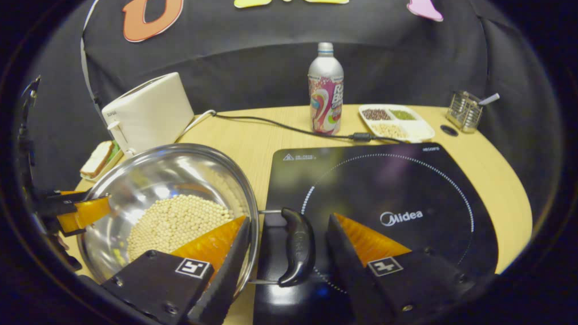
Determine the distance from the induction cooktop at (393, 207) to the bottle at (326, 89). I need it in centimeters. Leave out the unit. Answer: 23.7
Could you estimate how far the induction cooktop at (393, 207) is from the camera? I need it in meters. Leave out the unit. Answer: 0.156
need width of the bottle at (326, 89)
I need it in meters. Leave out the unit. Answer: 0.062
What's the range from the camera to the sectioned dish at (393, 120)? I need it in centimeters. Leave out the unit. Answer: 35.9
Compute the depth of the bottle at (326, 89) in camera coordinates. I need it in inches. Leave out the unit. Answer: 11.7
